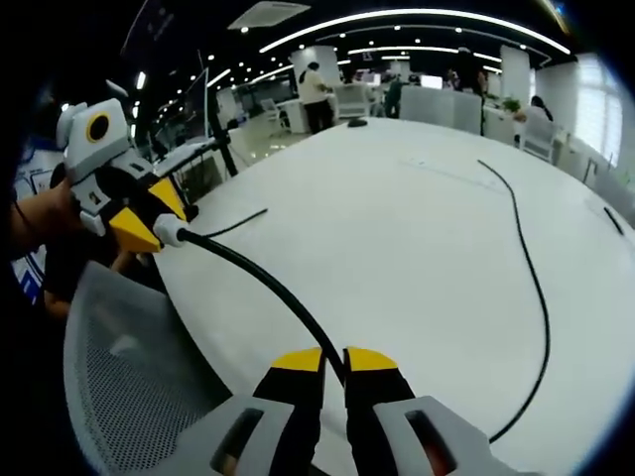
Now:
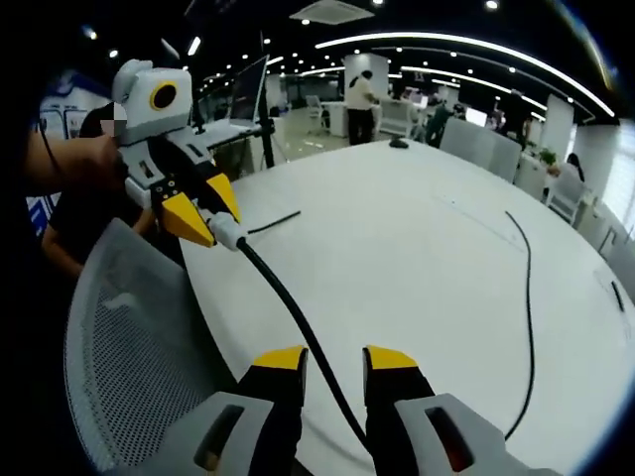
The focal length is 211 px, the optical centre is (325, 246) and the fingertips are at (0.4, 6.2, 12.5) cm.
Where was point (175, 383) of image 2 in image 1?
[173, 409]
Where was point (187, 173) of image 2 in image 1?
[131, 189]
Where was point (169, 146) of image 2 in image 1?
[113, 171]
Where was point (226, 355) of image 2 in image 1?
[220, 371]
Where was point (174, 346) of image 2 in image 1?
[167, 373]
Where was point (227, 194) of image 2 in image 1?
[169, 197]
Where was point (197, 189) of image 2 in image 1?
[142, 201]
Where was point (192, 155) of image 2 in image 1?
[134, 171]
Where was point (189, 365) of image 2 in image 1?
[185, 390]
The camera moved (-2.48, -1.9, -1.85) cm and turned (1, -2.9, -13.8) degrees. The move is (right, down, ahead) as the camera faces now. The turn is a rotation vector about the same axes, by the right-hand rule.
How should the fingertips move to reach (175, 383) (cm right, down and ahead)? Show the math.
In image 1: (173, 409)
Lens distortion: too large to triangulate
Estimated depth ≈ 14.9 cm
Right of the camera ≈ -16.6 cm
Down from the camera ≈ 15.1 cm
Offset = (right, down, depth) - fingertips = (-16.6, 15.1, 14.9) - (0.4, 6.2, 12.5) = (-17.0, 8.9, 2.4) cm
Between the fingers? no
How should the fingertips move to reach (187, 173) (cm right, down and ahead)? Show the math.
In image 1: (131, 189)
Lens distortion: too large to triangulate
Estimated depth ≈ 14.8 cm
Right of the camera ≈ -12.2 cm
Down from the camera ≈ -6.5 cm
Offset = (right, down, depth) - fingertips = (-12.2, -6.5, 14.8) - (0.4, 6.2, 12.5) = (-12.6, -12.7, 2.3) cm
Between the fingers? no
